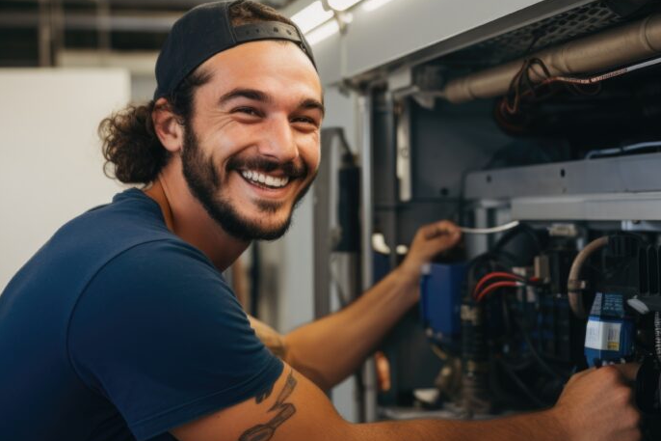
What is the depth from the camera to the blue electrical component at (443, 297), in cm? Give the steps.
Edge pixels: (444, 262), (440, 342)
Physical size across the line of sight ~ 14.3 cm
Size in the image = sqrt((444 - 440)**2 + (342 - 262)**2) = 80 px
Focal length ~ 790 px
Depth = focal length * physical size / size in the image = 790 * 14.3 / 80 = 141.2 cm
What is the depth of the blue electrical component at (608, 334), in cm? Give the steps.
Edge pixels: (606, 292), (606, 364)
Physical size across the line of sight ~ 9.4 cm
Size in the image = 364 - 292 = 72 px
Depth = focal length * physical size / size in the image = 790 * 9.4 / 72 = 103.1 cm
